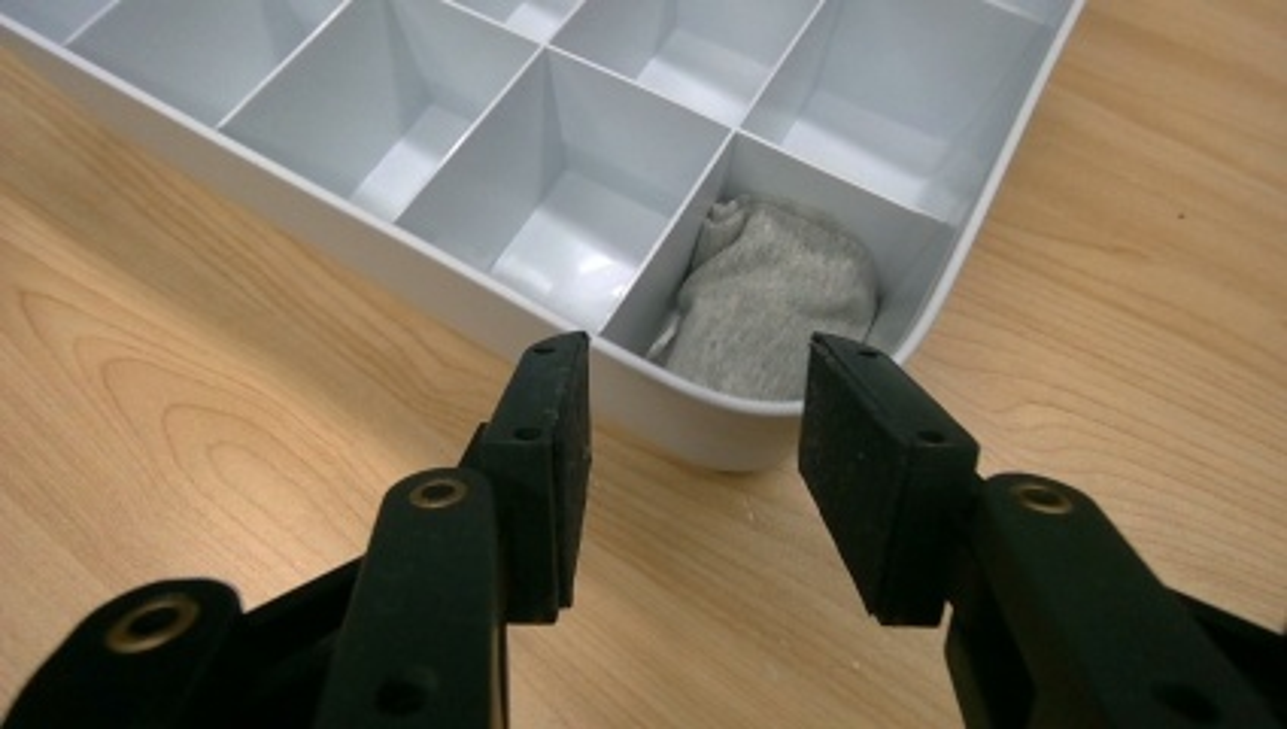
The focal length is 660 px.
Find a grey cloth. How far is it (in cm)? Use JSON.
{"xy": [778, 284], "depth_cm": 18.0}
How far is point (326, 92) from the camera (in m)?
0.204
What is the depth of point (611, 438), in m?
0.202
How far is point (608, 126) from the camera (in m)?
0.202
